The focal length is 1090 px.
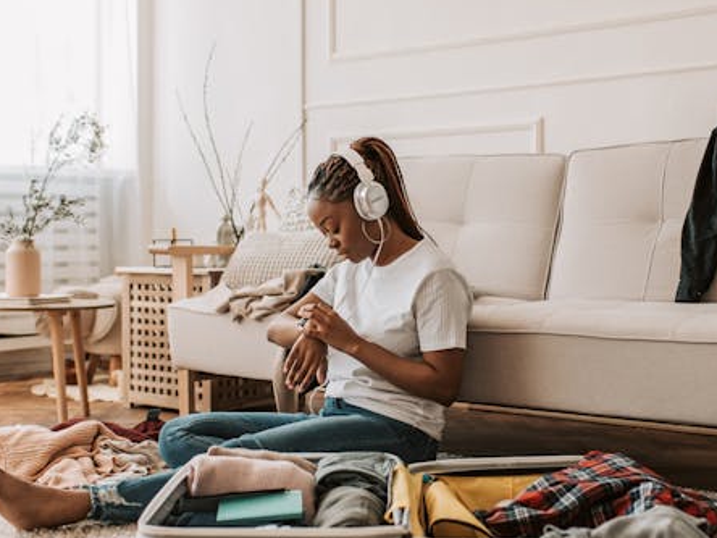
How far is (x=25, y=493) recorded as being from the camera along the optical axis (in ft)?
6.73

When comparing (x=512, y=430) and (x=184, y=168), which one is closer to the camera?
(x=512, y=430)

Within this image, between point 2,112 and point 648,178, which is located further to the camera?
point 2,112

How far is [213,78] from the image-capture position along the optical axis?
480 centimetres

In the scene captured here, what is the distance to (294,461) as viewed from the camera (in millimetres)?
1920

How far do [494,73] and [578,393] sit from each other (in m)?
1.78

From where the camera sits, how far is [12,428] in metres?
2.70

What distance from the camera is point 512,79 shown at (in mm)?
3763

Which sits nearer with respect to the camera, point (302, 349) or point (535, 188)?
point (302, 349)

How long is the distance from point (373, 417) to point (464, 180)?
1.27 m

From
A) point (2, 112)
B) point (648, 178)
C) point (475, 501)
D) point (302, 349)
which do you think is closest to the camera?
point (475, 501)

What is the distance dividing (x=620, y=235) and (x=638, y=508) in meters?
1.34

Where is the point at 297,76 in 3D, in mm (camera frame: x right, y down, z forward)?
(-245, -782, 4438)

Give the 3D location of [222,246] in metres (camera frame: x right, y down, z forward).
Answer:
(-0.48, -0.08, 3.91)

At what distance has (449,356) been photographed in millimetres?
2152

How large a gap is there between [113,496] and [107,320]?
7.13 feet

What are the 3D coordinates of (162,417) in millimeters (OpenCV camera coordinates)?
(-659, 501, 3709)

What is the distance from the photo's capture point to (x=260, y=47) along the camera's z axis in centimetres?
459

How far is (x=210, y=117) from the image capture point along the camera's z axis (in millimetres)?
4827

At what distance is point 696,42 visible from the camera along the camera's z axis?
3.31 meters

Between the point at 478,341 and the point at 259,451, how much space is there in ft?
2.29

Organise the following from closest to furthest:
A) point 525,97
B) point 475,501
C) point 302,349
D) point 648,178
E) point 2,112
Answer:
point 475,501 < point 302,349 < point 648,178 < point 525,97 < point 2,112

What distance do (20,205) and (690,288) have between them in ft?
9.82
